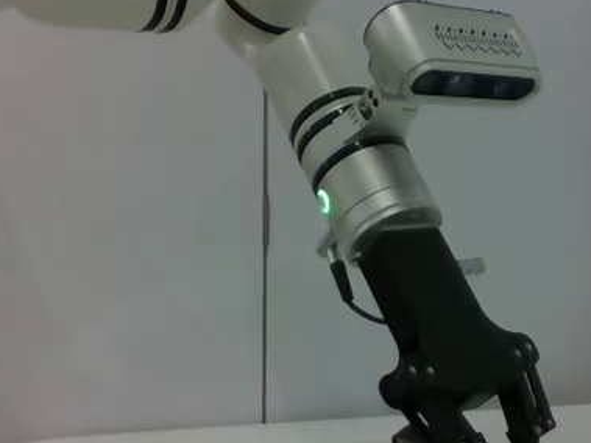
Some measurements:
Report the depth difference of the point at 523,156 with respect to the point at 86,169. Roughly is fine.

11 centimeters behind.

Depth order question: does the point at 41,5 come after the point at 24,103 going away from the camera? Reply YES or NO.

NO

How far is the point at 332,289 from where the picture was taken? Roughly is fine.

79 centimeters, roughly.

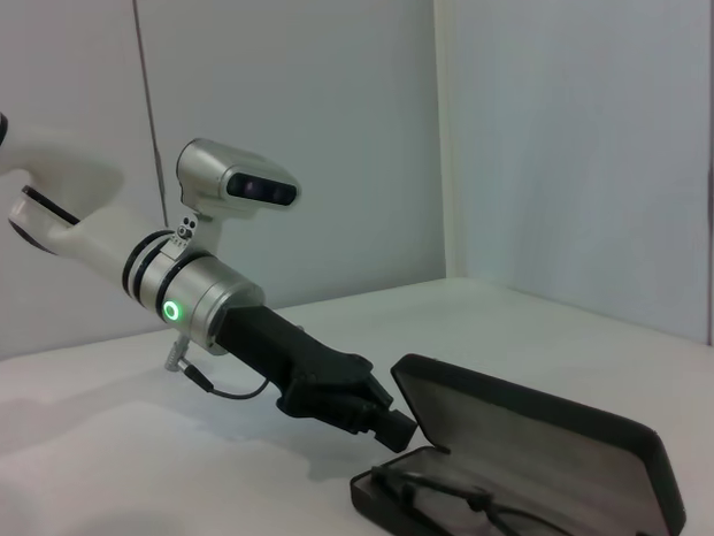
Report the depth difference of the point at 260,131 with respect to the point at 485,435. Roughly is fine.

41 centimeters behind.

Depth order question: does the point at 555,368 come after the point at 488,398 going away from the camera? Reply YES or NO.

YES

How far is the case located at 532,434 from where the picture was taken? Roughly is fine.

34 centimeters, roughly.

